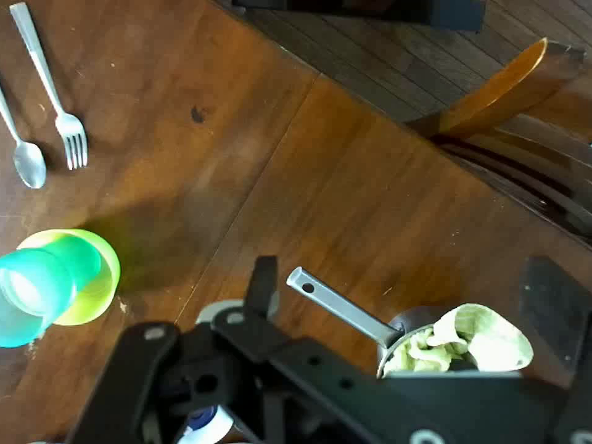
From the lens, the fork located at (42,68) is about 53.2 cm away.
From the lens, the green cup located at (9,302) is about 44.2 cm away.
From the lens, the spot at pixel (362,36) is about 138.7 cm away.
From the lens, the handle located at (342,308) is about 49.2 cm away.
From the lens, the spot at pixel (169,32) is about 52.0 cm away.
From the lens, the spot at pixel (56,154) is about 55.8 cm away.
